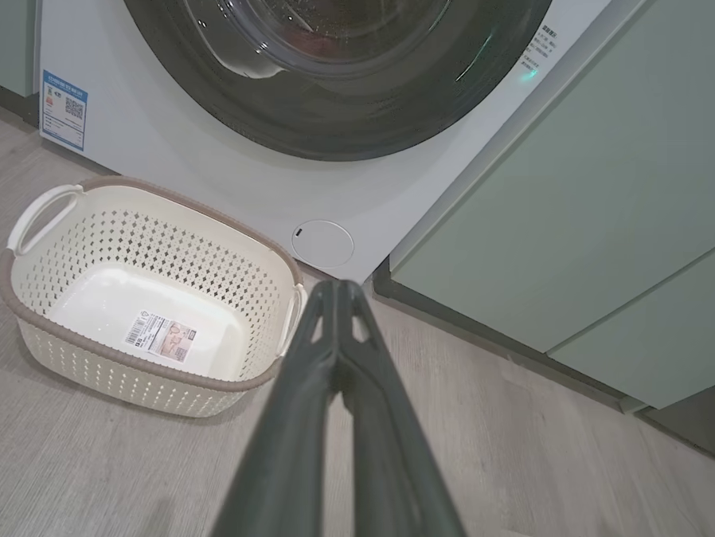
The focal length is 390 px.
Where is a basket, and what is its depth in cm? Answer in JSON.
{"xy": [154, 293], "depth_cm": 57.0}
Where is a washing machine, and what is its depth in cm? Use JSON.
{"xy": [299, 94], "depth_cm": 50.3}
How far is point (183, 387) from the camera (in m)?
0.395
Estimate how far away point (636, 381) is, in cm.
90.0
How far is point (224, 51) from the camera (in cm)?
48.4
